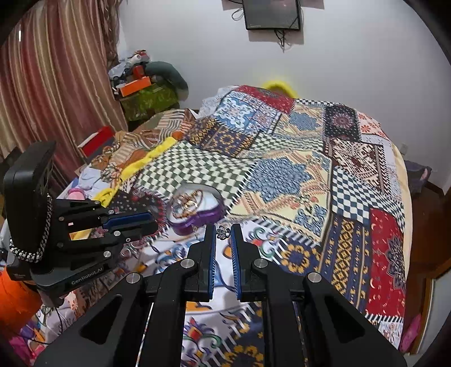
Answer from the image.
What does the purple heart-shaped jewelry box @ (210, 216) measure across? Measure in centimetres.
9.7
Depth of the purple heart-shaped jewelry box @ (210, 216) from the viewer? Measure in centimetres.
28.3
